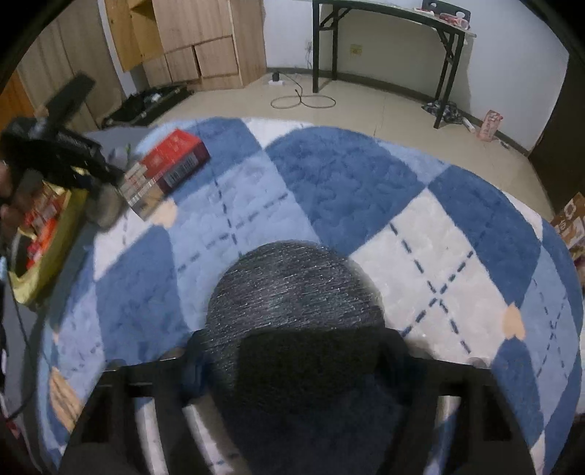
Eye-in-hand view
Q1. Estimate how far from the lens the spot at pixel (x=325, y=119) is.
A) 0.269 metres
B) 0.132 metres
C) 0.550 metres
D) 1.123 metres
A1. D

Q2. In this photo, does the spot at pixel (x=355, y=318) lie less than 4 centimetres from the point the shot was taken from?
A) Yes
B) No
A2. B

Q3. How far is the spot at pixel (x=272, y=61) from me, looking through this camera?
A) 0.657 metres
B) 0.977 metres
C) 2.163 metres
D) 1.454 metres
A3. D

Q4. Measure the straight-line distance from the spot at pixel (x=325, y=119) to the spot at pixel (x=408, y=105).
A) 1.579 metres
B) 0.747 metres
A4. B

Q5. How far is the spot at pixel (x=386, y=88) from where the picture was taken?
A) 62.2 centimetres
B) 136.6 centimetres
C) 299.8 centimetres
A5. B

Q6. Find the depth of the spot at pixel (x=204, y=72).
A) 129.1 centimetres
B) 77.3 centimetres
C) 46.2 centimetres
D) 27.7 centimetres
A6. A

